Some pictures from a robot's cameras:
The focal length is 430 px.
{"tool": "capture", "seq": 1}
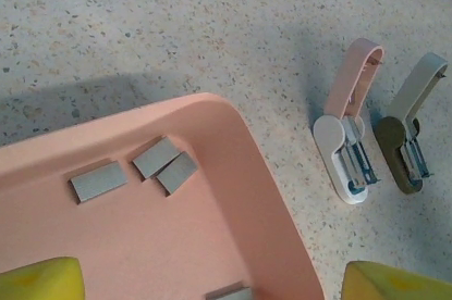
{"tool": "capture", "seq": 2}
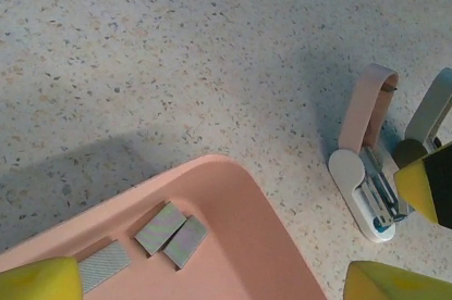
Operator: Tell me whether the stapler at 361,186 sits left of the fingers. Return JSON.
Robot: {"result": false}
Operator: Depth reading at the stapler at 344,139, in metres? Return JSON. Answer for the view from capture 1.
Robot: {"result_m": 0.292}
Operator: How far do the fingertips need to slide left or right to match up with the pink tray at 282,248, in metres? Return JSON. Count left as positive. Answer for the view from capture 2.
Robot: {"left_m": -0.032}
